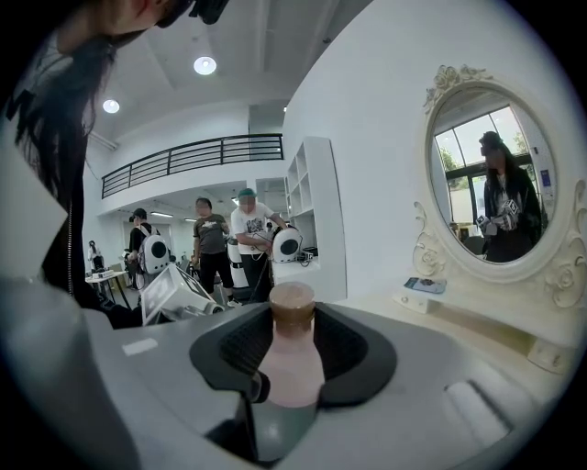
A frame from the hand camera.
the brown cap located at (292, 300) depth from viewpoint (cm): 10
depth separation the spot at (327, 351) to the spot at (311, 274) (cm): 100
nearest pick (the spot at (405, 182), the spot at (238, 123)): spot at (405, 182)
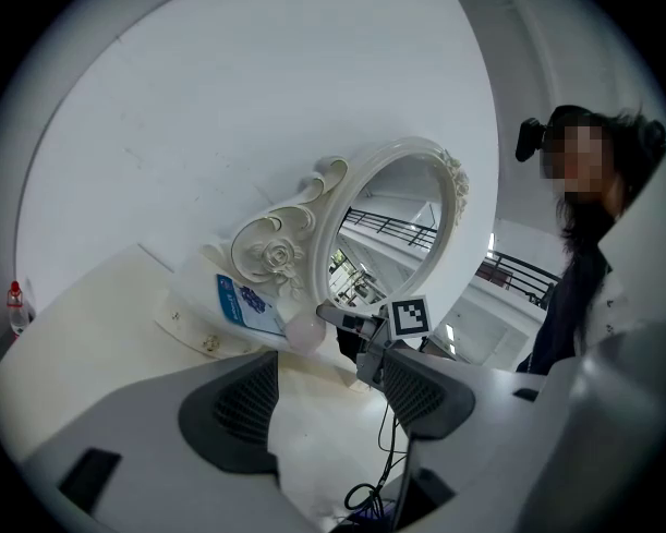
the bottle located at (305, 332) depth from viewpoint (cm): 29
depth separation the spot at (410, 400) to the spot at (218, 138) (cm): 15
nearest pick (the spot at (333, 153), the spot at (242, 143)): spot at (242, 143)
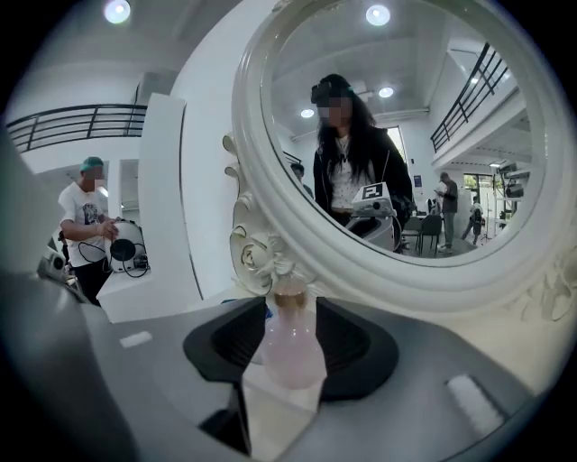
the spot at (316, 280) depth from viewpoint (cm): 16
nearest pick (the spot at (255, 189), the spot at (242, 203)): spot at (255, 189)
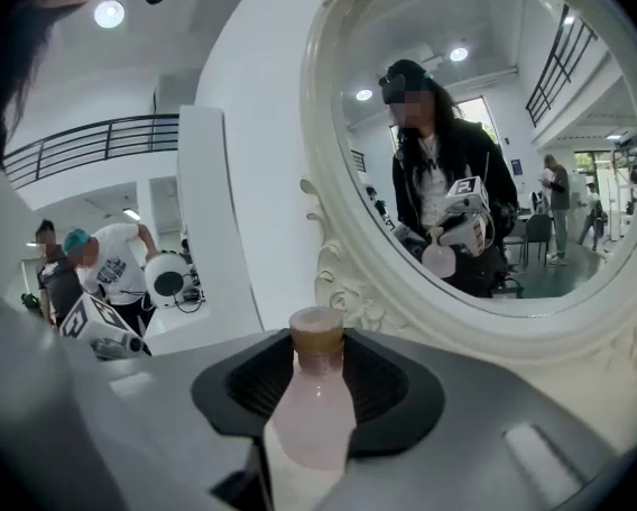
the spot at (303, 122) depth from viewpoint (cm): 24
